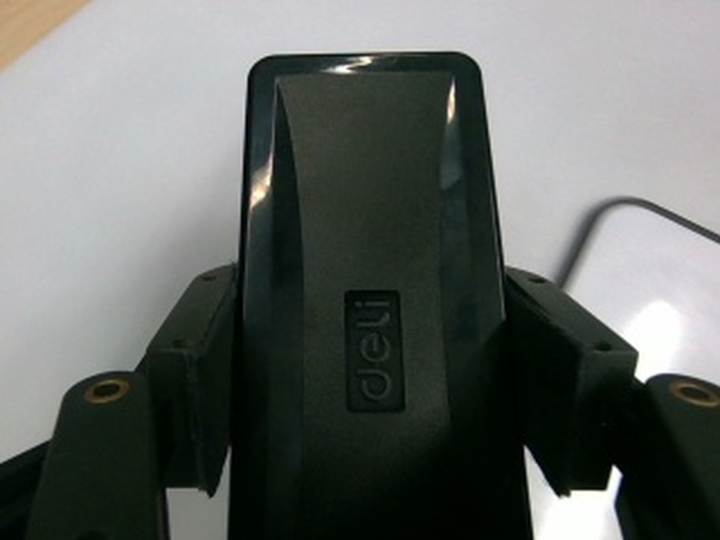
(1) distance camera pixel column 583, row 516
Report lengths in centimetres.
Solution: 15.1 cm.
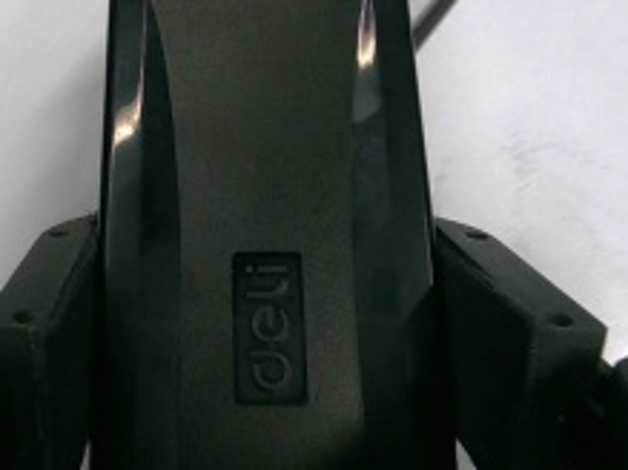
(2) distance camera pixel column 428, row 239
Report lengths in centimetres.
Solution: 8.4 cm.
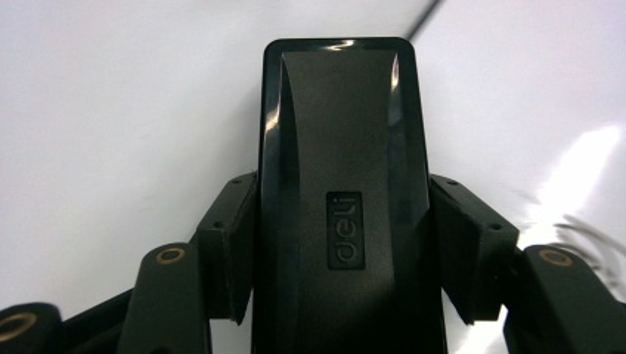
(3) distance camera pixel column 604, row 165
Report lengths in centimetres.
Solution: 11.6 cm.
